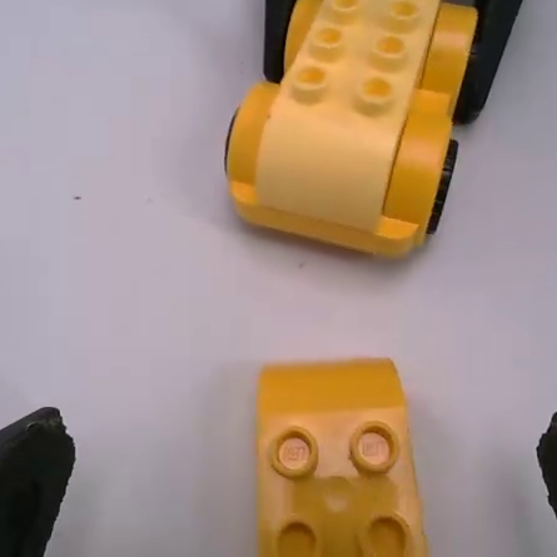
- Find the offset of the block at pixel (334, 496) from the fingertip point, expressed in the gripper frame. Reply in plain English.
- Looks like 0.6 cm to the right, 0.9 cm down and 0.6 cm back.
